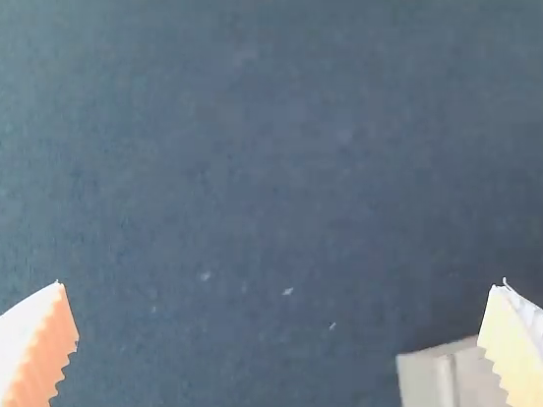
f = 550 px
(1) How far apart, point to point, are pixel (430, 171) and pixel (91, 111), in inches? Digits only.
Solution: 8.6
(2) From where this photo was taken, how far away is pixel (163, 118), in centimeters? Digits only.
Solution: 32.9
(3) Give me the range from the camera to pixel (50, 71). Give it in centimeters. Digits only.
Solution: 33.7
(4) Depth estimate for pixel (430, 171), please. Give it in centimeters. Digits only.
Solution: 32.3
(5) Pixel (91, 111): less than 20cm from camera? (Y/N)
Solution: N.
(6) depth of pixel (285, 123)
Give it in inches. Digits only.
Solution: 12.9
